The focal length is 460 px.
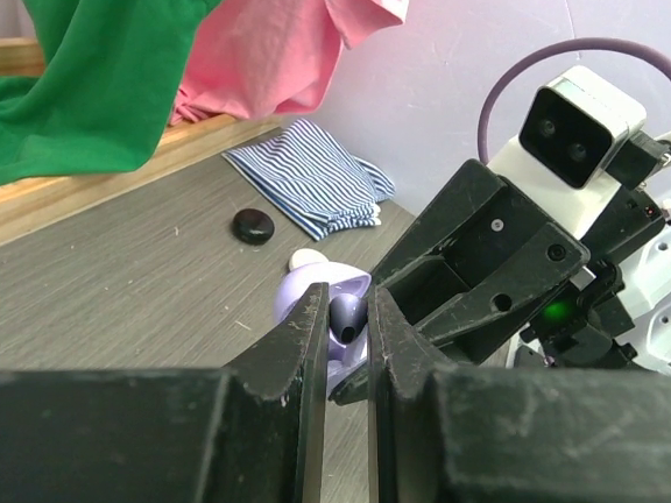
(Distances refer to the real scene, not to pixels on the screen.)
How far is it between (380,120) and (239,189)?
0.293 m

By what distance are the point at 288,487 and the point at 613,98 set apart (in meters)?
0.200

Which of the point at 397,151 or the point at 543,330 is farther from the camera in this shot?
the point at 397,151

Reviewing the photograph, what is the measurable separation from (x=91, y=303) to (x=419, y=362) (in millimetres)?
387

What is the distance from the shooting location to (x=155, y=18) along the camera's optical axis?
1.178 feet

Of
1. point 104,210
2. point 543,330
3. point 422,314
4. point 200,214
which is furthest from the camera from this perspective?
point 200,214

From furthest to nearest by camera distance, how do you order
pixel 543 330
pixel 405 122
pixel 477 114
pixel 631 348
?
pixel 405 122 → pixel 477 114 → pixel 631 348 → pixel 543 330

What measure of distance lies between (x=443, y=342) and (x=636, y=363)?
28.5 centimetres

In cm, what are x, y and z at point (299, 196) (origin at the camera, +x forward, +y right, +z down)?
(61.7, -4.8, -7.5)

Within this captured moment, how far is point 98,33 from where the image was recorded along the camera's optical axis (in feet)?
1.254

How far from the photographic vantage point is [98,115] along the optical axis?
17.63 inches

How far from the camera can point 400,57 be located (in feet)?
2.297

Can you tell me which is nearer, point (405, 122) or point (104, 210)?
point (104, 210)

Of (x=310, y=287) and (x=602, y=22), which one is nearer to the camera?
(x=310, y=287)

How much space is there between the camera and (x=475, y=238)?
22.4cm

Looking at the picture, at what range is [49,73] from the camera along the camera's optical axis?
1.367ft

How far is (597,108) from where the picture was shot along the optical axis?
185 millimetres

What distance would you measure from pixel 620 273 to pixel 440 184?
1.595ft

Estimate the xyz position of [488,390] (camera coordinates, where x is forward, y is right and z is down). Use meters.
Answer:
(0.033, 0.011, 0.010)

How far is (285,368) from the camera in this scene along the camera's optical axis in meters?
0.081

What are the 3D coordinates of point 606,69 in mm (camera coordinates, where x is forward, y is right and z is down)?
(584, 360, -242)

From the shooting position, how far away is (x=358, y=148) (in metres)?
0.801

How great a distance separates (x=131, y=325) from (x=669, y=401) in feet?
1.373
